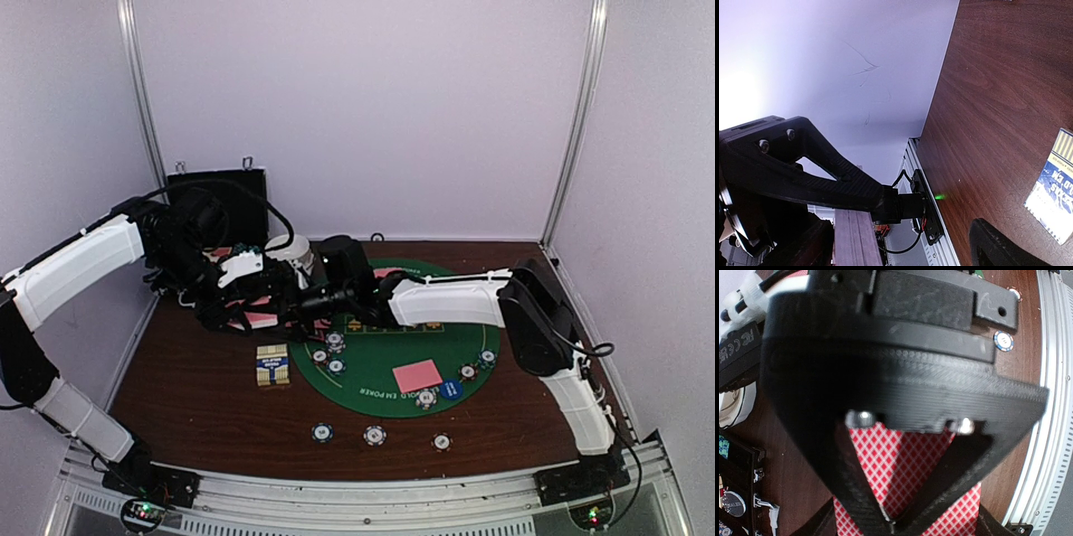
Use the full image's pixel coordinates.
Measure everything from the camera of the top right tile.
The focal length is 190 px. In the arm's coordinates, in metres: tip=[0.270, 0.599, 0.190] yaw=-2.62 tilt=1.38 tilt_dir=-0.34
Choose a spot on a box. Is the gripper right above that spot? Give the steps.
Box: at (1054, 189)
Where the gripper would land: (1050, 204)
Gap right in the picture ≈ 0.007 m
Gap up in the picture ≈ 0.014 m
Picture right, in the arm's axes = (cos(yaw), sin(yaw)) = (cos(-2.62), sin(-2.62)) = (-0.867, -0.498)
Picture up, in the arm's axes = (-sin(yaw), cos(yaw)) = (0.498, -0.867)
Move = gap right × picture right + gap up × picture up = 0.007 × (-0.867, -0.498) + 0.014 × (0.498, -0.867) = (0.001, -0.016) m
Goal = tip + move = (0.270, 0.599) + (0.001, -0.016) = (0.271, 0.583) m
Length of the move = √(0.001² + (-0.016)²) = 0.016 m
Lined up (within 0.02 m)? 0.016 < 0.02, so yes
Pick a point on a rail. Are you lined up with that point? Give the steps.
Rail: at (945, 256)
Where the gripper would land: (1050, 204)
Gap right in the picture ≈ -0.257 m
Gap up in the picture ≈ -0.090 m
Picture right, in the arm's axes = (cos(yaw), sin(yaw)) = (cos(-2.62), sin(-2.62)) = (-0.867, -0.498)
Picture up, in the arm's axes = (-sin(yaw), cos(yaw)) = (0.498, -0.867)
Move = gap right × picture right + gap up × picture up = -0.257 × (-0.867, -0.498) + (-0.090) × (0.498, -0.867) = (0.178, 0.206) m
Goal = tip + move = (0.270, 0.599) + (0.178, 0.206) = (0.448, 0.805) m
Length of the move = √(0.178² + 0.206²) = 0.272 m
Lined up (within 0.02 m)? 0.272 ≥ 0.02, so no
